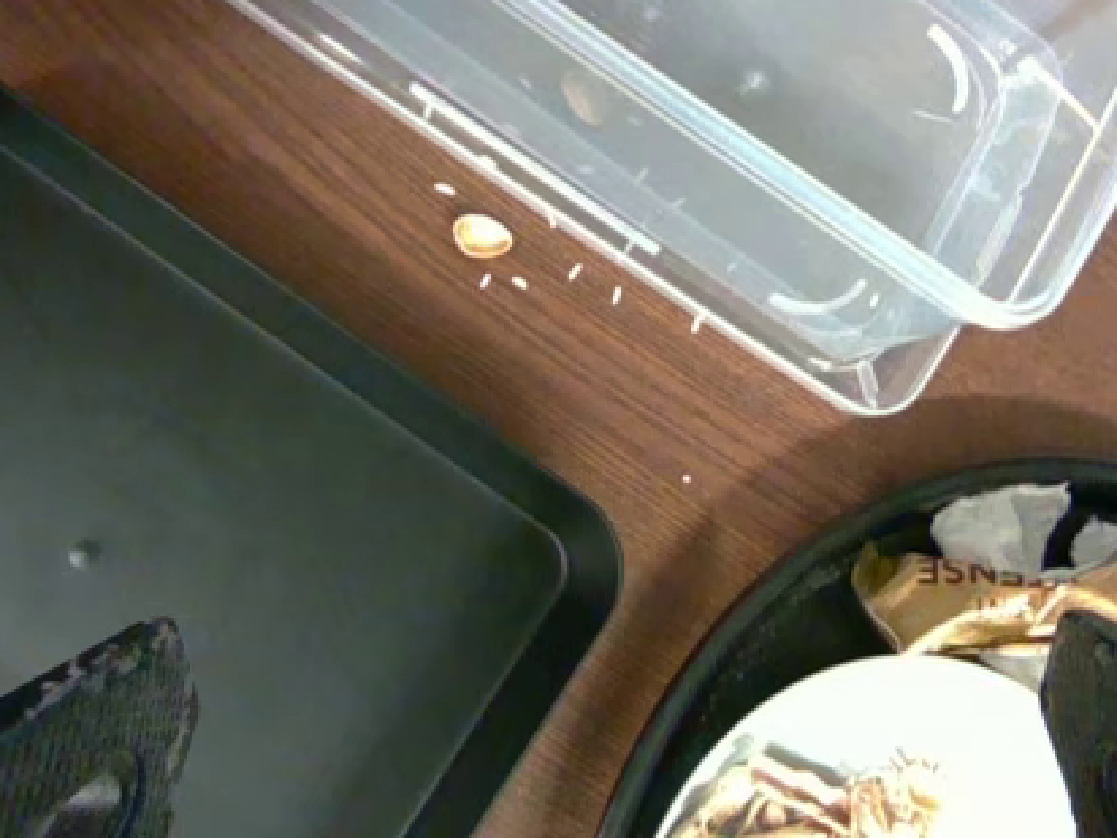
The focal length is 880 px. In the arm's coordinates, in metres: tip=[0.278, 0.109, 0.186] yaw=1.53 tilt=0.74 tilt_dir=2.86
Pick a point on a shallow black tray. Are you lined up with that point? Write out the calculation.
Shallow black tray: pixel (795, 630)
Spot straight below the gripper: (492, 610)
Error right in the picture: about 0.102 m
Error up in the picture: about -0.006 m
Picture right, in the arm's axes = (cos(yaw), sin(yaw)) = (cos(1.53), sin(1.53)) = (0.041, 0.999)
Picture up, in the arm's axes = (-sin(yaw), cos(yaw)) = (-0.999, 0.041)
Move = error right * picture right + error up * picture up = 0.102 * (0.041, 0.999) + (-0.006) * (-0.999, 0.041) = (0.010, 0.102) m
New position = tip + move = (0.278, 0.109) + (0.010, 0.102) = (0.288, 0.211) m
Distance to move = sqrt(0.010^2 + 0.102^2) = 0.102 m
Lined up (within 0.02 m)? 0.102 >= 0.02, so no
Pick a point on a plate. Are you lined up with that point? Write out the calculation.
Plate: pixel (885, 711)
Spot straight below the gripper: (492, 610)
Error right in the picture: about 0.127 m
Error up in the picture: about -0.031 m
Picture right, in the arm's axes = (cos(yaw), sin(yaw)) = (cos(1.53), sin(1.53)) = (0.041, 0.999)
Picture up, in the arm's axes = (-sin(yaw), cos(yaw)) = (-0.999, 0.041)
Move = error right * picture right + error up * picture up = 0.127 * (0.041, 0.999) + (-0.031) * (-0.999, 0.041) = (0.036, 0.126) m
New position = tip + move = (0.278, 0.109) + (0.036, 0.126) = (0.314, 0.235) m
Distance to move = sqrt(0.036^2 + 0.126^2) = 0.131 m
Lined up (within 0.02 m)? 0.131 >= 0.02, so no
